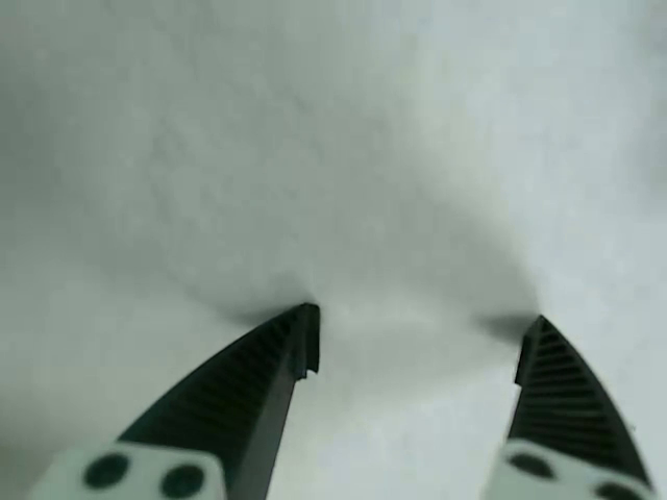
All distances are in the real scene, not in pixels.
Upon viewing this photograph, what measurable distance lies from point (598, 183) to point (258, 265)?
7.8 cm

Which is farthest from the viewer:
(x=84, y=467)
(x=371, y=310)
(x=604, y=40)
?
(x=371, y=310)

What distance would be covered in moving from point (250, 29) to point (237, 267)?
0.052m

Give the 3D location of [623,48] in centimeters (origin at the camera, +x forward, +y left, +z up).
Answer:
(9.2, -5.5, 4.0)

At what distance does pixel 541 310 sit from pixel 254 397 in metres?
0.071

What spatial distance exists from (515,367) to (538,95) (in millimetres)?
66

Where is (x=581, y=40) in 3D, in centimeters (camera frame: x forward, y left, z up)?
(9.2, -4.6, 4.1)

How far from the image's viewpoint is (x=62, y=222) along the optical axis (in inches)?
4.28

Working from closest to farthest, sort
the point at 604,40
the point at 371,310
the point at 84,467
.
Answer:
the point at 84,467
the point at 604,40
the point at 371,310

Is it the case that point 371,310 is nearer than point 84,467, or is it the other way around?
point 84,467

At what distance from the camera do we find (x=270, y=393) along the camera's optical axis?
9.1 cm

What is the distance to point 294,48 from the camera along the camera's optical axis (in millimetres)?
94

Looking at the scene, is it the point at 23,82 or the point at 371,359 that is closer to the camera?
the point at 23,82

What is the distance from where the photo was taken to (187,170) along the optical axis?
10.4 cm

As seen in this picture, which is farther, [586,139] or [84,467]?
[586,139]

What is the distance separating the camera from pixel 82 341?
12.1cm

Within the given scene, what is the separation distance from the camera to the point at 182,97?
0.098m

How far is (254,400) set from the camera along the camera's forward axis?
0.290ft

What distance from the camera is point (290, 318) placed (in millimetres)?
111

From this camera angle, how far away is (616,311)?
114mm

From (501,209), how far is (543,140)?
1.7 cm

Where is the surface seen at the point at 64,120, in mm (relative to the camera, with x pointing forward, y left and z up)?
(100, 59, 28)
